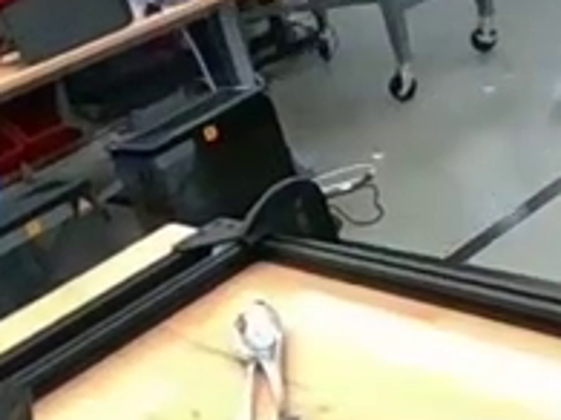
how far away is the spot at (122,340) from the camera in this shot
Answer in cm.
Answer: Around 75.8 cm.
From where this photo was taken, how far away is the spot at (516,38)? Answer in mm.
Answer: I'd estimate 4279 mm.
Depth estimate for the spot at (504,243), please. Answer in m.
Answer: I'd estimate 2.567 m.
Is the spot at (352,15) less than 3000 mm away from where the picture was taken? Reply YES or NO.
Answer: NO.
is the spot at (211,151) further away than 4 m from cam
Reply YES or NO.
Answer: NO.
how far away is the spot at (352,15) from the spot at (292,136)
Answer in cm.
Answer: Roughly 113.9 cm.
